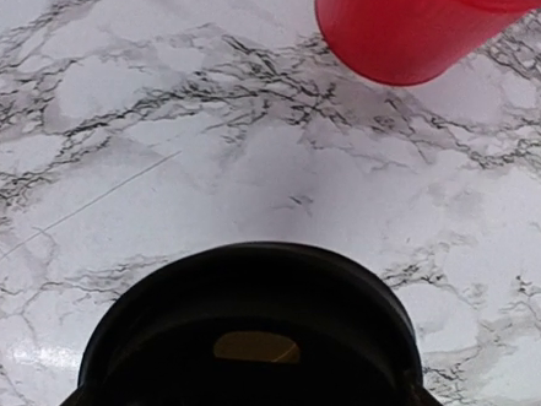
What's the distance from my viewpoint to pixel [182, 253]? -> 26.5 centimeters
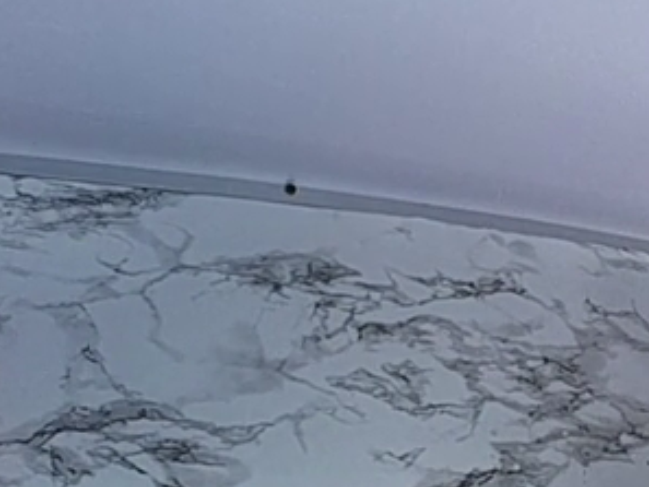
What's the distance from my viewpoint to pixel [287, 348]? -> 46.6 centimeters
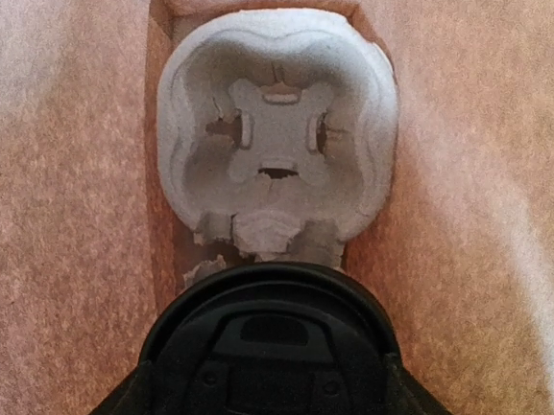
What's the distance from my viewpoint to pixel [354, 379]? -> 7.5 centimeters
